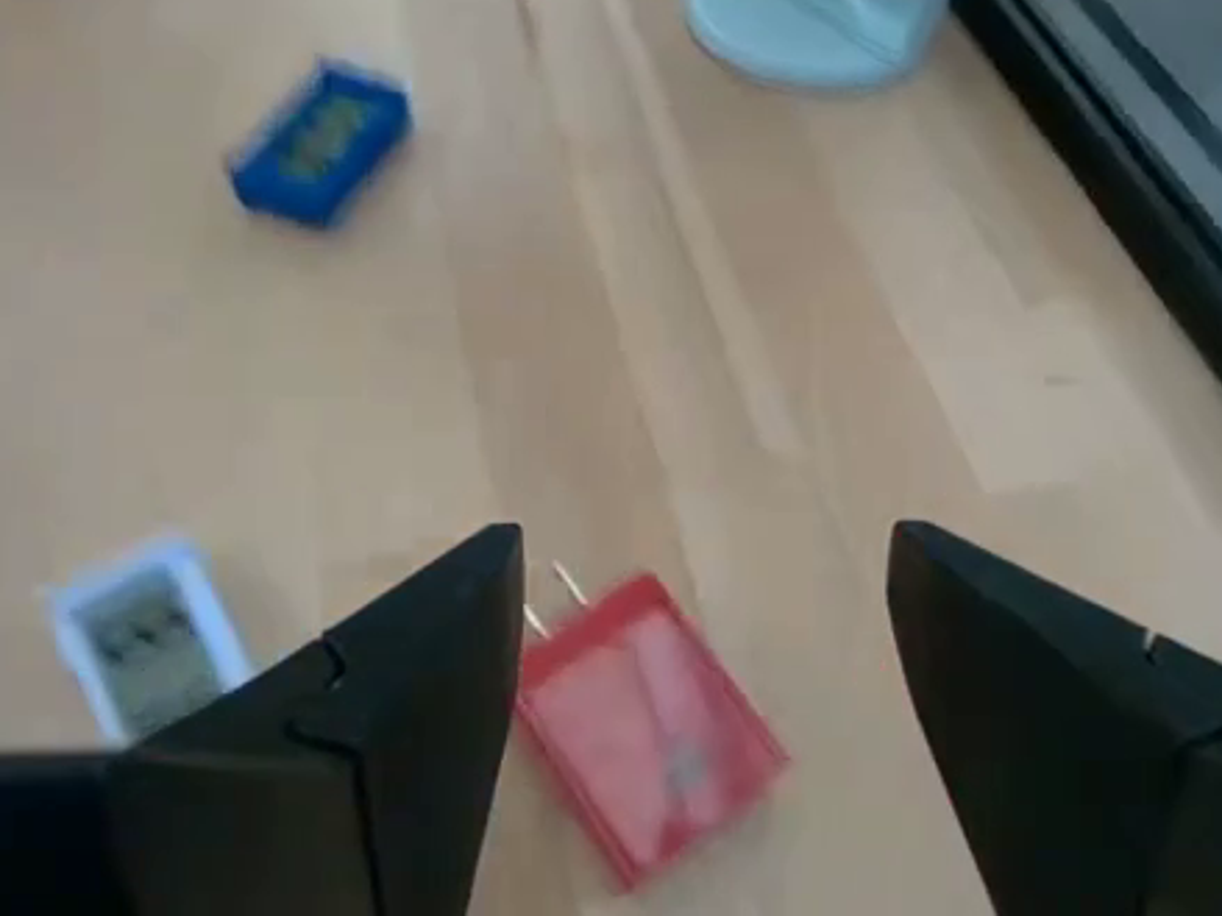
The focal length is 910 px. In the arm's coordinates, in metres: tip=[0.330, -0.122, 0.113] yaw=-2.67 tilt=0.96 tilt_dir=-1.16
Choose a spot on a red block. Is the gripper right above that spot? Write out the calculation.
Red block: pixel (641, 722)
Going straight down, the gripper lands at: (639, 767)
Error right in the image ≈ 0.000 m
Error up in the image ≈ 0.009 m
Image right, in the arm's axes = (cos(yaw), sin(yaw)) = (cos(-2.67), sin(-2.67)) = (-0.891, -0.454)
Image up, in the arm's axes = (-sin(yaw), cos(yaw)) = (0.454, -0.891)
Move = error right × image right + error up × image up = 0.000 × (-0.891, -0.454) + 0.009 × (0.454, -0.891) = (0.004, -0.008) m
New position = tip + move = (0.330, -0.122) + (0.004, -0.008) = (0.334, -0.130) m
Length of the move = √(0.004² + (-0.008)²) = 0.009 m
Lined up (within 0.02 m)? 0.009 < 0.02, so yes
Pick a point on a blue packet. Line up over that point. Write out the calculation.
Blue packet: pixel (324, 140)
Going straight down, the gripper lands at: (639, 767)
Error right in the image ≈ -0.108 m
Error up in the image ≈ 0.201 m
Image right, in the arm's axes = (cos(yaw), sin(yaw)) = (cos(-2.67), sin(-2.67)) = (-0.891, -0.454)
Image up, in the arm's axes = (-sin(yaw), cos(yaw)) = (0.454, -0.891)
Move = error right × image right + error up × image up = -0.108 × (-0.891, -0.454) + 0.201 × (0.454, -0.891) = (0.187, -0.130) m
New position = tip + move = (0.330, -0.122) + (0.187, -0.130) = (0.517, -0.252) m
Length of the move = √(0.187² + (-0.130)²) = 0.228 m
Lined up already (within 0.02 m)? 0.228 ≥ 0.02, so no
